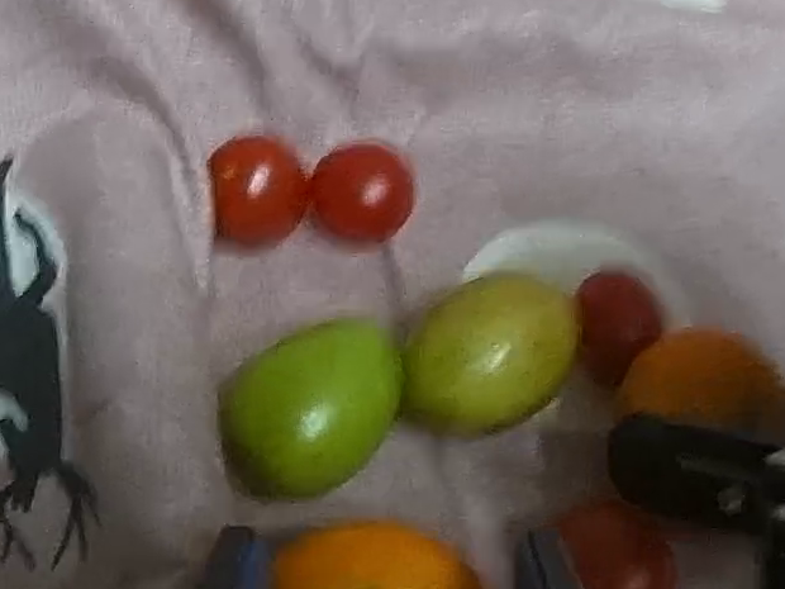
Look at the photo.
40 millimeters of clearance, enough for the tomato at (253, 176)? Yes.
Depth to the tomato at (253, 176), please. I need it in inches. Approximately 7.7 inches.
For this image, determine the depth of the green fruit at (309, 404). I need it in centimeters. Approximately 15.5 centimeters.
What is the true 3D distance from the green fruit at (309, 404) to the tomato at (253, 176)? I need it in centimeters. Approximately 7.2 centimeters.
